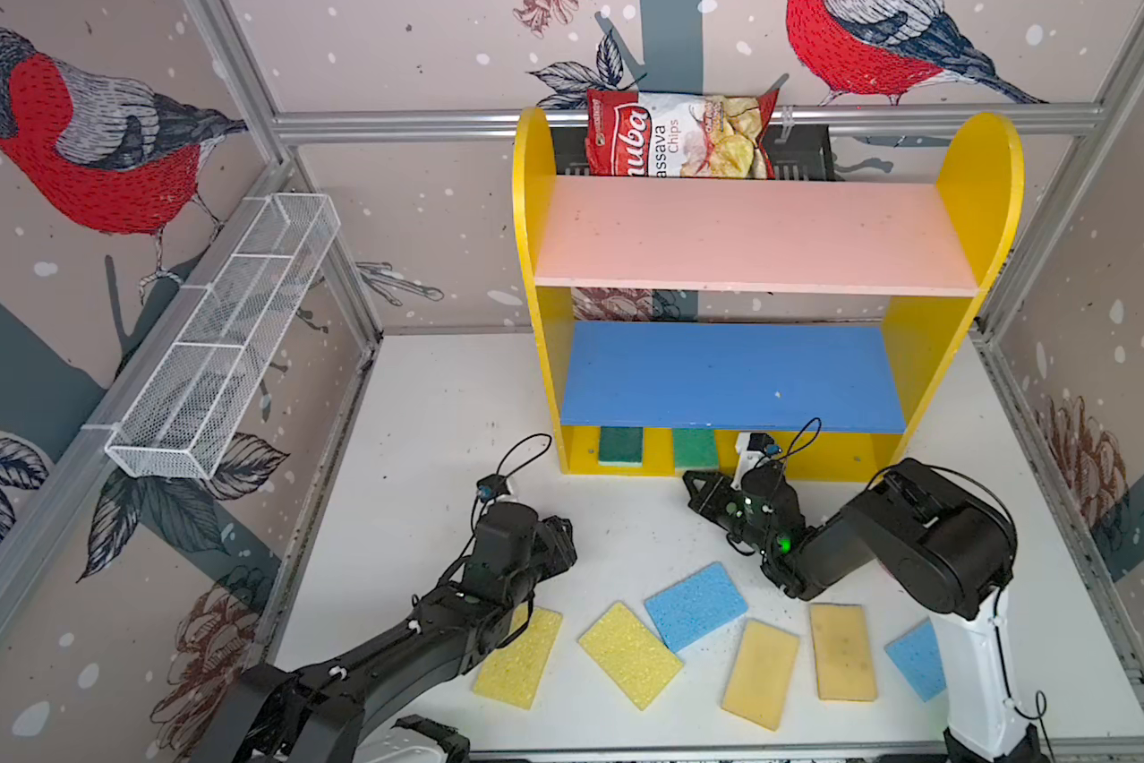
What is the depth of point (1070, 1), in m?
0.85
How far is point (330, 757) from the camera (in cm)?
42.2
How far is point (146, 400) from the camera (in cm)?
67.7
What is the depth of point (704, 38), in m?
0.89
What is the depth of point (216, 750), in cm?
43.1
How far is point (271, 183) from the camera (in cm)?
93.6
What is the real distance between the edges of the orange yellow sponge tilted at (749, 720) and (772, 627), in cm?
11.6
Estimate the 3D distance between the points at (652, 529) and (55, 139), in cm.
81.1
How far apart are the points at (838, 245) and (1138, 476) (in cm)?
56.3
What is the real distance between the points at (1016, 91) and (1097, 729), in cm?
85.9
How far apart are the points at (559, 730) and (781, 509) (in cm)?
38.6
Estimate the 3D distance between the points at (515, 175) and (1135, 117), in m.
0.87
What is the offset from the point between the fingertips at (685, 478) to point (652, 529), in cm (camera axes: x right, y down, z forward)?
-5.1, 7.1, -3.4
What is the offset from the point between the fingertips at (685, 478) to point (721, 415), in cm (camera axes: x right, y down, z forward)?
4.7, -10.2, -8.7
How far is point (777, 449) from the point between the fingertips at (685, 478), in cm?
15.7
